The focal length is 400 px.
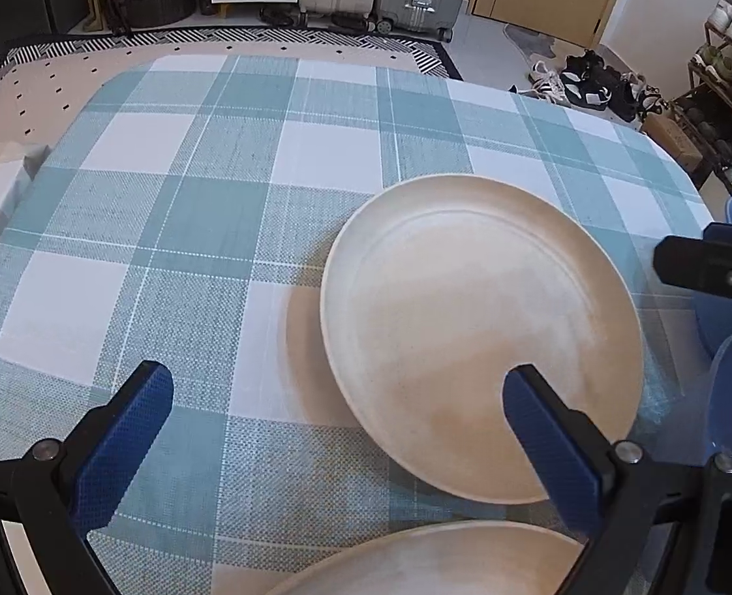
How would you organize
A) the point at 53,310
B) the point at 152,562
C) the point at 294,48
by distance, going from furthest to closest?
the point at 294,48 > the point at 53,310 > the point at 152,562

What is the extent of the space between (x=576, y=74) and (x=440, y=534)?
2281mm

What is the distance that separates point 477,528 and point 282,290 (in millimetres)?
170

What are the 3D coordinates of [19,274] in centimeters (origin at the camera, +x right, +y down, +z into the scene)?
(-24.1, -0.7, 20.2)

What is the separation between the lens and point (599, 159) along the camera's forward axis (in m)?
0.38

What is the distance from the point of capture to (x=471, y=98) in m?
0.39

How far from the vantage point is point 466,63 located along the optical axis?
5.263 feet

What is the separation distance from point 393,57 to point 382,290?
5.375 ft

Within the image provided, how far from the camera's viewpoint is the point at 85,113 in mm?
294

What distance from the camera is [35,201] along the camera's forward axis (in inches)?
9.21

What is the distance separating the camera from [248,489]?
0.18 metres

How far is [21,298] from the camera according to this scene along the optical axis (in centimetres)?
19.5

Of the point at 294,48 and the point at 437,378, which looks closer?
the point at 437,378

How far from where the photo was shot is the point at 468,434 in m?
0.21

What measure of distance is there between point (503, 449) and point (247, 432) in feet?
0.45

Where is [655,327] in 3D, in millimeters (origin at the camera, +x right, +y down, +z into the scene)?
(243, 34, 271)

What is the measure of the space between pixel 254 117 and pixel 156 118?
93mm

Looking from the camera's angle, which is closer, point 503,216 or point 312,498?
point 312,498

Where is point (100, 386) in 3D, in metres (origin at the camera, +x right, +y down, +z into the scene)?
(-0.145, 0.054, 0.184)

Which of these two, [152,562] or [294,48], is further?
[294,48]

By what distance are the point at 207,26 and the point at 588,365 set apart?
1996 millimetres

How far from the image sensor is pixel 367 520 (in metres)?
0.18

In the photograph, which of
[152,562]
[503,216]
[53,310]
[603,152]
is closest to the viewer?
[152,562]
